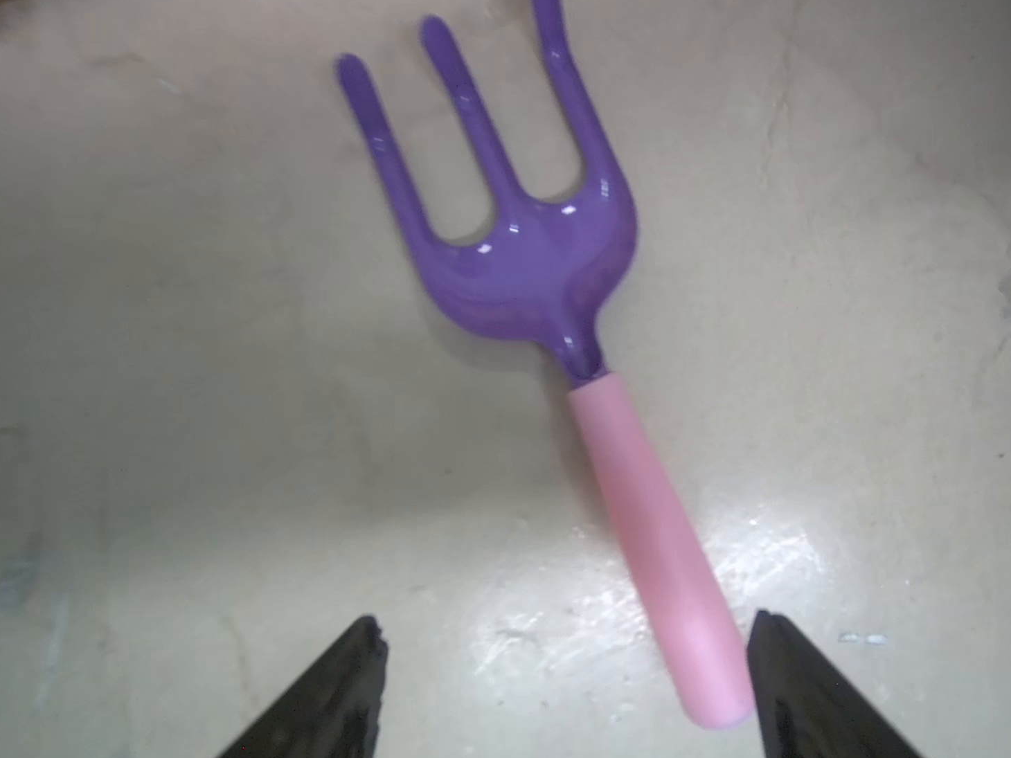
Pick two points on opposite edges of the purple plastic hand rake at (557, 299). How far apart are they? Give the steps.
Real size: about 21.7 cm
Edge pixels: (444, 23), (731, 723)
Apparent size = sqrt((731 - 444)^2 + (723 - 23)^2) = 757 px
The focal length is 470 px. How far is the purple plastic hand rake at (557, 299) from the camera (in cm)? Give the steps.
Distance = focal length * real size / apparent size = 470 * 21.7 / 757 = 13.5 cm
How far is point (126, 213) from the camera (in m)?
0.146
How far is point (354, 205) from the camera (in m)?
0.146
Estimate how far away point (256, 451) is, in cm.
14.9
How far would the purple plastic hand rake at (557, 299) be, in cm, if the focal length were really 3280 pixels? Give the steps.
Distance = focal length * real size / apparent size = 3280 * 21.7 / 757 = 94.0 cm
